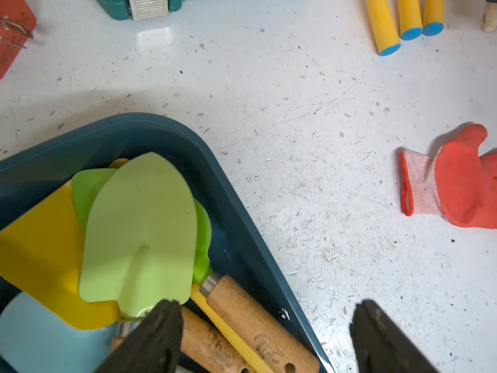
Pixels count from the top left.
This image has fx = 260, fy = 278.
The lateral move that lines the hand up with the yellow blade at pixel (33, 256) is 0.14 metres left.
In the photo, the pale green shovel at pixel (142, 232) is found to the left of the gripper.
To line the gripper up with the pale blue blade at pixel (45, 344), it should move 0.14 metres left and 0.08 metres down.
